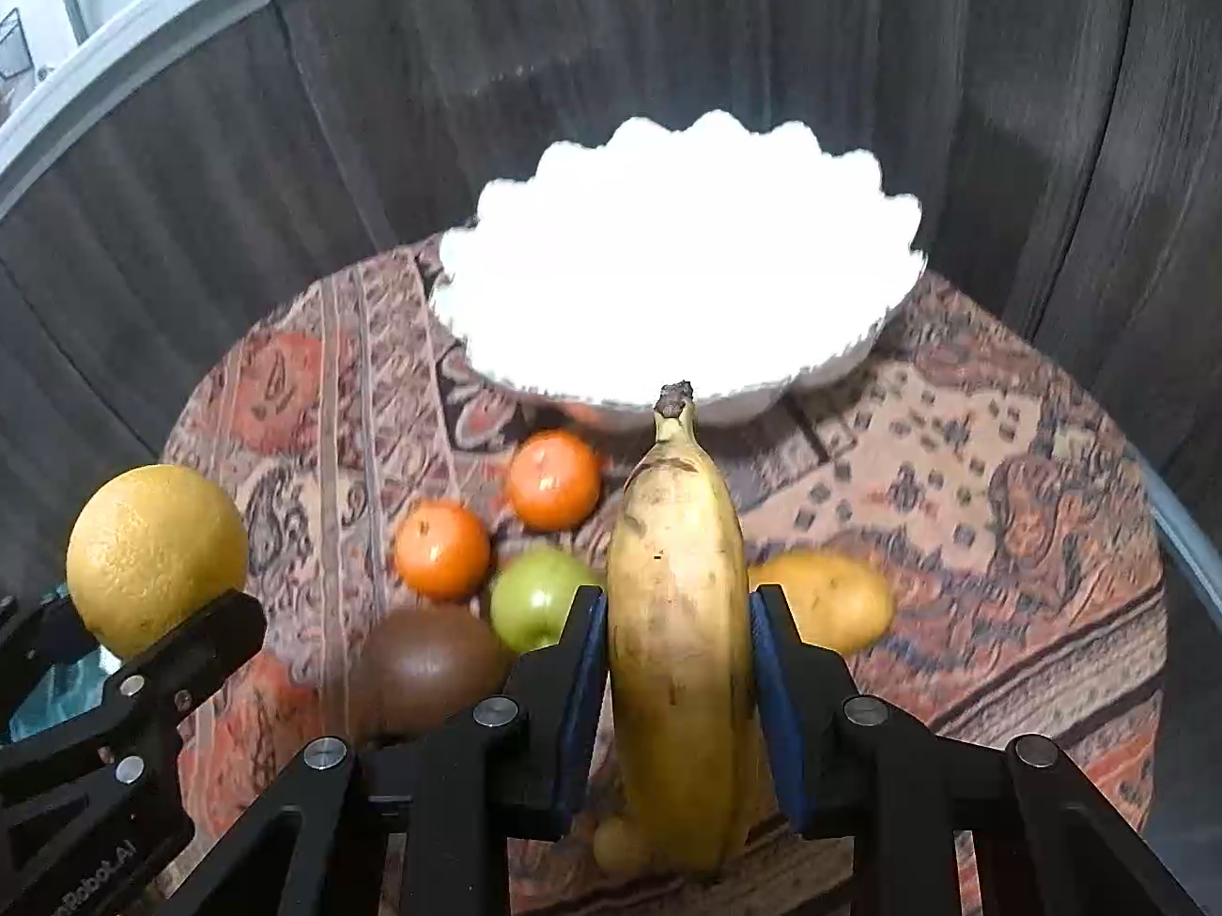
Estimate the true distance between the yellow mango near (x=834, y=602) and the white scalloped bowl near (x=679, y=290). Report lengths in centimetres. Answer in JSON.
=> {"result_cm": 23}
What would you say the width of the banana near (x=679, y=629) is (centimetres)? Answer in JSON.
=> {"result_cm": 3}
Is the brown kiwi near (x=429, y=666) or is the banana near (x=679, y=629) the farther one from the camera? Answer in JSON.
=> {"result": "brown kiwi"}
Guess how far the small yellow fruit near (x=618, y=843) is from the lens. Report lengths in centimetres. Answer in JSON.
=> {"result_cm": 17}
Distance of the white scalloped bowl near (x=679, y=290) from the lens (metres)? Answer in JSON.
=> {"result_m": 0.37}
